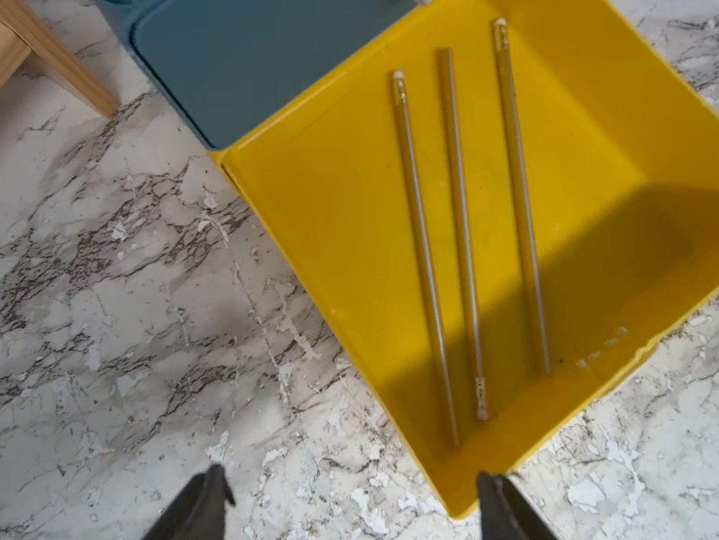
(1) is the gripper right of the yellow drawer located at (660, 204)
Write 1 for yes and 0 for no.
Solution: 0
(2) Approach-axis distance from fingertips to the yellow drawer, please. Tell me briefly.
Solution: 16.6 cm forward.
